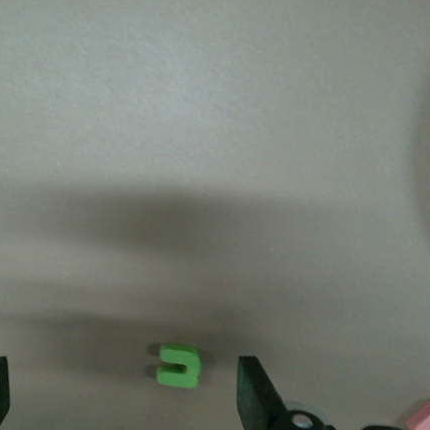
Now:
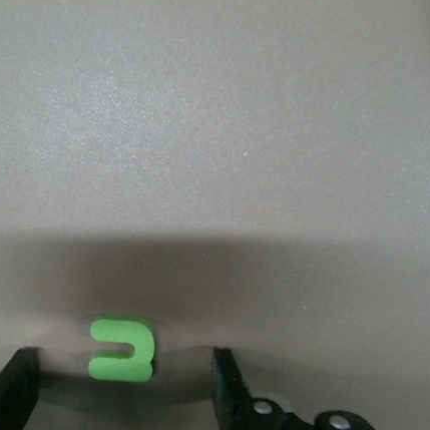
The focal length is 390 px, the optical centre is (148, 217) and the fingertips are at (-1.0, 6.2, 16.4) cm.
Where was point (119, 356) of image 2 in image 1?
[177, 371]
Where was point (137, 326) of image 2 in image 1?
[189, 353]
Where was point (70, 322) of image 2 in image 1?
[143, 343]
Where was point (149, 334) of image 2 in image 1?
[197, 358]
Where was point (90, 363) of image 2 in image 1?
[158, 374]
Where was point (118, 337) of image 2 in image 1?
[177, 360]
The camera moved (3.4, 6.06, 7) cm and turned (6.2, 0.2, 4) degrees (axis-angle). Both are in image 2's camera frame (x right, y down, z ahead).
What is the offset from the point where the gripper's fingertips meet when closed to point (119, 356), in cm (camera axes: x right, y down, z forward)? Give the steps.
Same point in image 1: (177, 371)
Lens distortion: small
Without the rotation = (177, 371) rotated by (-6.2, -0.2, -4) degrees = (190, 420)
Parallax in x = 190 − 119 = 71 px
Pixels from centre = 190 − 148 = 42 px
Depth = (focal length × move right − pixels from centre × move ahead) ÷ parallax = (390 × 3.4 − 42 × 7) ÷ 71 = (1326 − 294) ÷ 71 = 1032 ÷ 71 = 14.5 cm
Right of the camera = (x − centre x) × depth ÷ focal length = (119 − 148) × 14.5 ÷ 390 = -1.1 cm
Down from the camera = (y − centre y) × depth ÷ focal length = (356 − 217) × 14.5 ÷ 390 = 5.2 cm
From the fingertips = (right, down, depth) − fingertips = (-1.1, 5.2, 14.5) − (-1.0, 6.2, 16.4) = (-0.1, -1.0, -1.9) cm
Would the fingertips close on that exact spot? maybe
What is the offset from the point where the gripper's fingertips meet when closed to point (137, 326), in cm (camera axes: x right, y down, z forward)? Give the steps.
Same point in image 1: (189, 353)
Lens distortion: small
Without the rotation = (189, 353) rotated by (-6.2, -0.2, -4) degrees = (201, 399)
Parallax in y = 399 − 326 = 73 px
Pixels from centre = 399 − 217 = 182 px
Depth = (focal length × move down − pixels from centre × move ahead) ÷ parallax = (390 × 6.06 − 182 × 7) ÷ 73 = (2363.4 − 1274) ÷ 73 = 1089.4 ÷ 73 = 14.9 cm
Right of the camera = (x − centre x) × depth ÷ focal length = (137 − 148) × 14.9 ÷ 390 = -0.4 cm
Down from the camera = (y − centre y) × depth ÷ focal length = (326 − 217) × 14.9 ÷ 390 = 4.2 cm
From the fingertips = (right, down, depth) − fingertips = (-0.4, 4.2, 14.9) − (-1.0, 6.2, 16.4) = (0.6, -2.0, -1.5) cm
Would the fingertips close on that exact spot? no
